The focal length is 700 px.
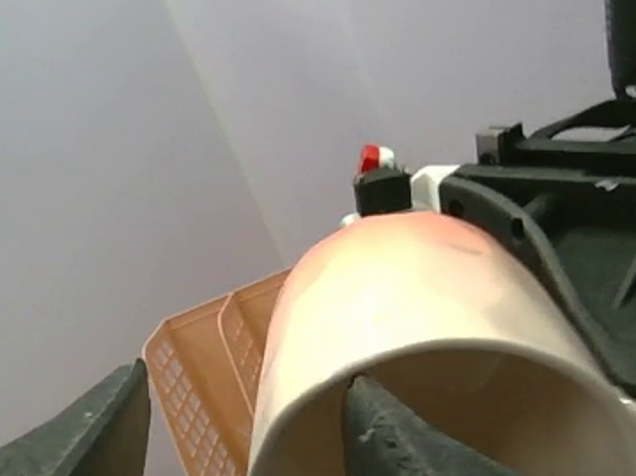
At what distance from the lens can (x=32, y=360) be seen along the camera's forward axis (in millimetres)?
670

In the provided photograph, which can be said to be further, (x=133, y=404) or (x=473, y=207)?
(x=473, y=207)

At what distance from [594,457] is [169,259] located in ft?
2.30

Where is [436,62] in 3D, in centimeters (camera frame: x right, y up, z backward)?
(11.5, 17.0, -71.4)

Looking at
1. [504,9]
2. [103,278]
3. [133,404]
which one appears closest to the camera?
[133,404]

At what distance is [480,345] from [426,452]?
0.04 meters

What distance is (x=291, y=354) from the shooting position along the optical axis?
0.16m

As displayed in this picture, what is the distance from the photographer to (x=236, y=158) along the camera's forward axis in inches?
36.33

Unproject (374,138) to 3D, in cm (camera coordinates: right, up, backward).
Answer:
(6.1, 10.8, -78.8)

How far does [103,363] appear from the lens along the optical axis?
72.6cm

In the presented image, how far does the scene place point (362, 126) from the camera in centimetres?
79.2

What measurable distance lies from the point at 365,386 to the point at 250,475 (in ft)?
0.12

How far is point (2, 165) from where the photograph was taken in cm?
68.6

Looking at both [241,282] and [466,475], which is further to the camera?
[241,282]

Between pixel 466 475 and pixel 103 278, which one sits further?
pixel 103 278

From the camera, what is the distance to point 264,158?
892 millimetres

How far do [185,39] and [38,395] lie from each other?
1.570ft

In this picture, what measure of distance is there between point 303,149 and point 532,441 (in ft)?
2.29

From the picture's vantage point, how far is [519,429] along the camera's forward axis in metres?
0.18

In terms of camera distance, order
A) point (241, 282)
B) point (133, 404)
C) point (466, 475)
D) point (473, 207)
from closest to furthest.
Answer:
point (466, 475) → point (133, 404) → point (473, 207) → point (241, 282)

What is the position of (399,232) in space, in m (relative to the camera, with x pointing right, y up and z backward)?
(0.021, 0.001, -0.190)

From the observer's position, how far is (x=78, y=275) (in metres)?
0.73
